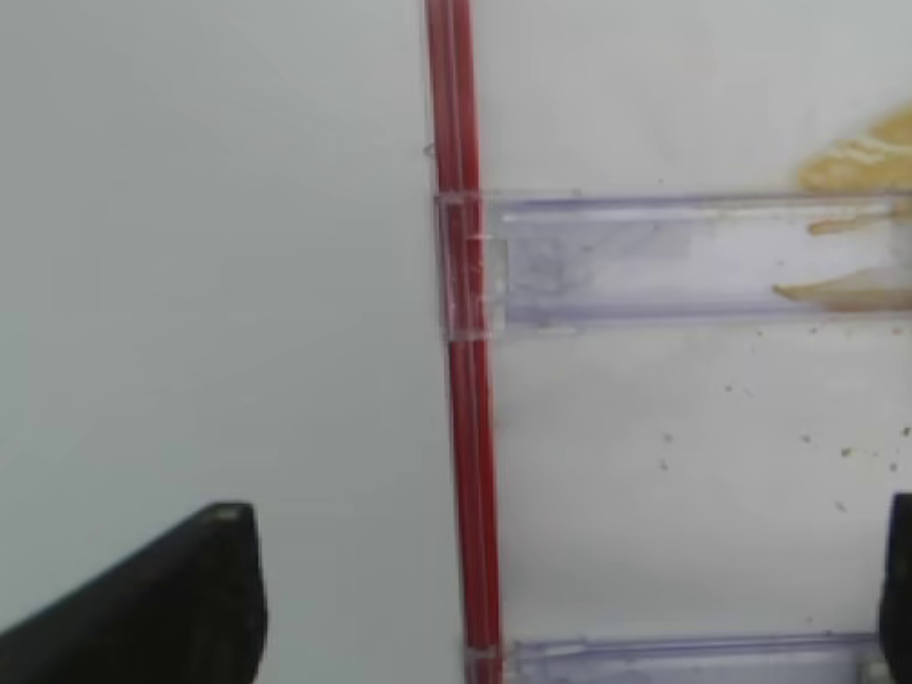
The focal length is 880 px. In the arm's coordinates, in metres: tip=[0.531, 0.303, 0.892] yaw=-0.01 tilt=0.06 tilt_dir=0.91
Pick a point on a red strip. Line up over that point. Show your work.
Red strip: at (481, 677)
Spot straight below the gripper: (550, 316)
Gap right in the picture ≈ -0.023 m
Gap up in the picture ≈ -0.116 m
Picture right, in the arm's axes = (cos(yaw), sin(yaw)) = (cos(-0.01), sin(-0.01)) = (1.000, -0.010)
Picture up, in the arm's axes = (-sin(yaw), cos(yaw)) = (0.010, 1.000)
Move = gap right × picture right + gap up × picture up = -0.023 × (1.000, -0.010) + (-0.116) × (0.010, 1.000) = (-0.024, -0.116) m
New position = tip + move = (0.531, 0.303) + (-0.024, -0.116) = (0.507, 0.187) m
Distance to move = √((-0.024)² + (-0.116)²) = 0.118 m
Lined up before the move (within 0.02 m)? 0.118 ≥ 0.02, so no
